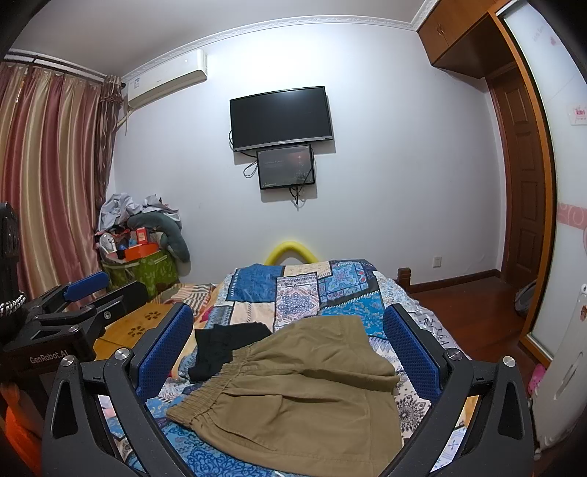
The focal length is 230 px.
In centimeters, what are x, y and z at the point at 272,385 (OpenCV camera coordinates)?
(-2.6, 24.4, 33.5)

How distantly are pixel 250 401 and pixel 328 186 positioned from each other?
4.999 ft

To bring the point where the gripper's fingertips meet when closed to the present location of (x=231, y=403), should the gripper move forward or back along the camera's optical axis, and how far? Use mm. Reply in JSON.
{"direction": "forward", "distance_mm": 171}

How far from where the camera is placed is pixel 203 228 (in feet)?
5.846

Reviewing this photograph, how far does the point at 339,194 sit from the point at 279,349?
54.02 inches

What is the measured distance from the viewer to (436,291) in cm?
167.6

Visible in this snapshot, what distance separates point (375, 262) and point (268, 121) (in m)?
1.351

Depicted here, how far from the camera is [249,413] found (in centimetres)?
27.0

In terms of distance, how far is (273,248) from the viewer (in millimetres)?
1762

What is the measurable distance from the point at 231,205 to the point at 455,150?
6.433 ft

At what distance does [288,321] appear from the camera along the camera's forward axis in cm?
76.2

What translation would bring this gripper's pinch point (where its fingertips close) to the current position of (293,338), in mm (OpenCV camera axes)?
(12, 175, 349)

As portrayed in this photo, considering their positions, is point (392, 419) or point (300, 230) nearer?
point (392, 419)

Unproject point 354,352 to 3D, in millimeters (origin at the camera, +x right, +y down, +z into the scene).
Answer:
(150, 244, 451)

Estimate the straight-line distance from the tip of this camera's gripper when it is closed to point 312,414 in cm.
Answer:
27.6

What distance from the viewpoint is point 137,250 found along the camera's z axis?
4.545 feet

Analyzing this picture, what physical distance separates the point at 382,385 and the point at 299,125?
156.9 centimetres

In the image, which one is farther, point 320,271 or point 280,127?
point 280,127

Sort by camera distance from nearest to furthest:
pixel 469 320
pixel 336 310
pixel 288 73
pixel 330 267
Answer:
1. pixel 336 310
2. pixel 330 267
3. pixel 469 320
4. pixel 288 73

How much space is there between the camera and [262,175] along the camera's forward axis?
1.568 meters

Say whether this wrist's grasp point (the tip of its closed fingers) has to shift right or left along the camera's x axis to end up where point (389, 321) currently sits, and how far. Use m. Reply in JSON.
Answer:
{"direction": "right", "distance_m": 0.053}

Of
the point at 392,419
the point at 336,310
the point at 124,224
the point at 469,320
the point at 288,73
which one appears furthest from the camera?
the point at 124,224

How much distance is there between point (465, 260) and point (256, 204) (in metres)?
1.958

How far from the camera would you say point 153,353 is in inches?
2.87

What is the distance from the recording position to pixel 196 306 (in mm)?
1043

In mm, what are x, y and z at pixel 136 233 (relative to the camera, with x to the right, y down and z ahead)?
(-1163, -76, 1469)

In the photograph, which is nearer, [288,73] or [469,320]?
[469,320]
